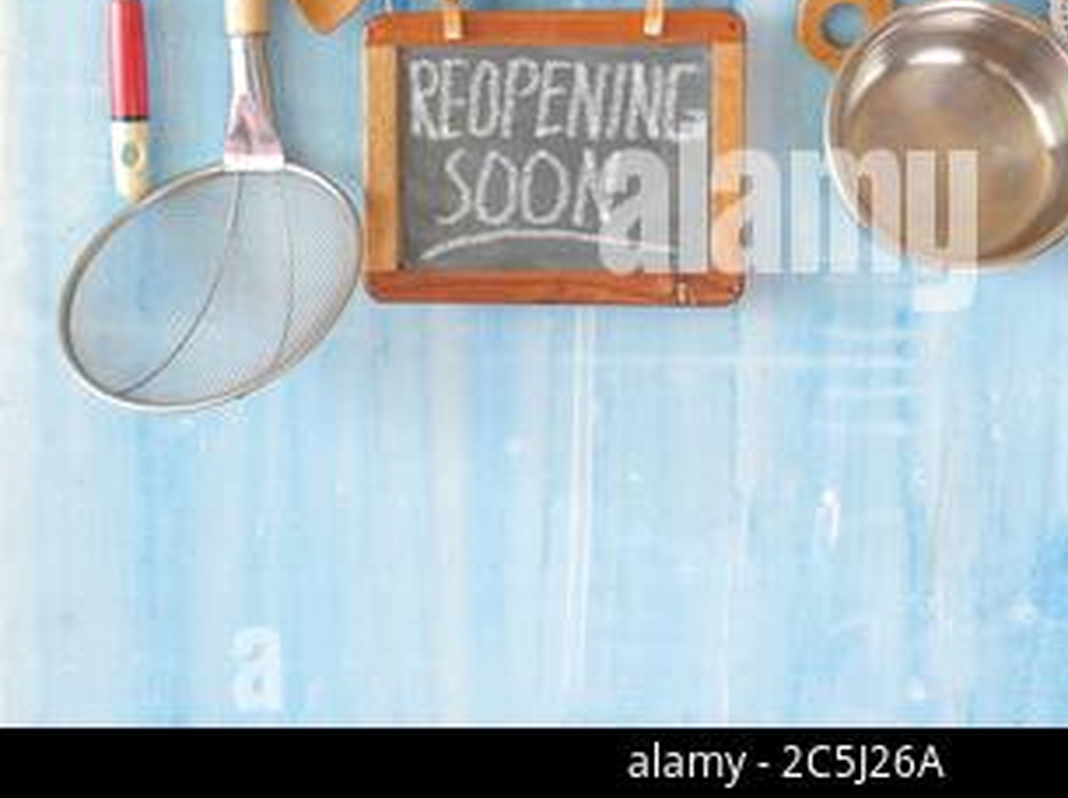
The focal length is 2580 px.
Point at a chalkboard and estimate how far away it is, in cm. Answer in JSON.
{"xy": [555, 159], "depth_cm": 161.6}
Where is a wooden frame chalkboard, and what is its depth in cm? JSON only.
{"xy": [516, 47], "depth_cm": 161.1}
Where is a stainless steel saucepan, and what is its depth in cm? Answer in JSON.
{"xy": [964, 106], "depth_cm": 160.9}
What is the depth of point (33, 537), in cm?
166.2
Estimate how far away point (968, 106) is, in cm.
160.9
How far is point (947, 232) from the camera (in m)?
1.589
